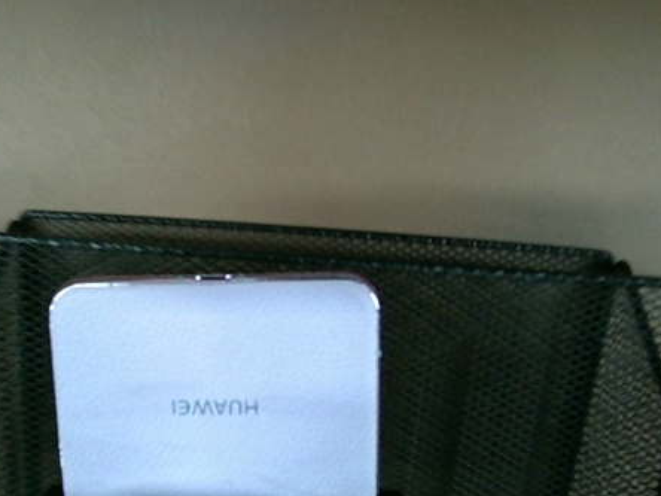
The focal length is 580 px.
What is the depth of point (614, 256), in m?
0.234
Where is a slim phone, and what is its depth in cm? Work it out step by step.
Pixel: (216, 395)
Edges: (60, 453), (377, 445)
Size in pixels = sqrt((377 - 60)^2 + (453 - 445)^2) = 317 px
Actual size: about 7.5 cm
Depth = focal length * actual size / size in pixels = 580 * 7.5 / 317 = 13.7 cm
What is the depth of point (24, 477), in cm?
25.2
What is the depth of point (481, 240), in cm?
23.1
